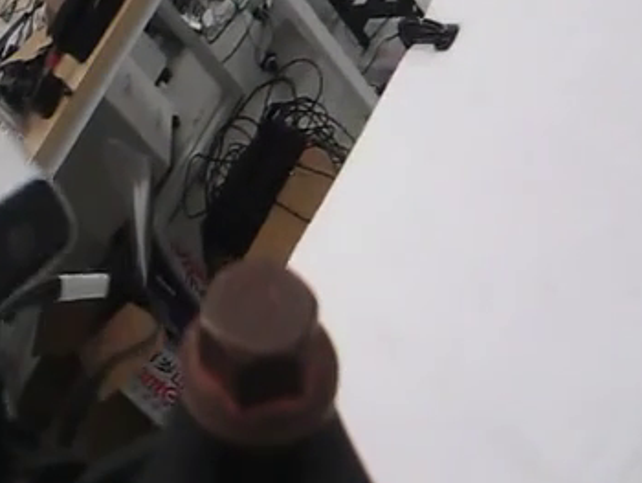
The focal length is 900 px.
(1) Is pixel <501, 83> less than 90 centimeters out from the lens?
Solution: Yes.
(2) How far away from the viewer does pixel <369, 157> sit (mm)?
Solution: Maybe 688 millimeters.
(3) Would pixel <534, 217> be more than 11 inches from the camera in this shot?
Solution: Yes.
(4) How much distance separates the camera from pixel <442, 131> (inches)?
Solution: Somewhere near 25.3 inches.
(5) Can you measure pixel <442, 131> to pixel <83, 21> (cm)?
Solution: Roughly 63.1 centimeters in a straight line.
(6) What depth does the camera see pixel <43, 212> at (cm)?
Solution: Somewhere near 19.0 centimeters.
